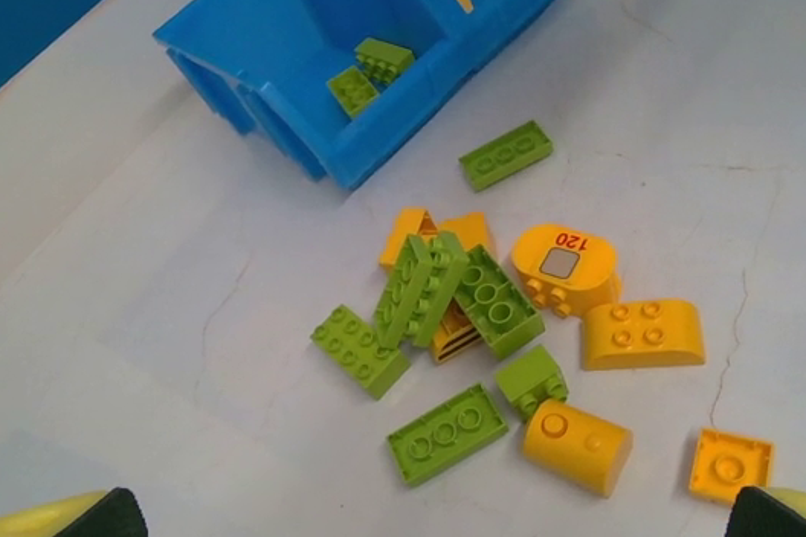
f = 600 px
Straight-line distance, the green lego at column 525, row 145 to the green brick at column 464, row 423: 21.6 cm.
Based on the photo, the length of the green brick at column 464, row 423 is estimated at 6.4 cm.
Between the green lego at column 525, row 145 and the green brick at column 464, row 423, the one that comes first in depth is the green brick.
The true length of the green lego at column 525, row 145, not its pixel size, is 6.6 cm.
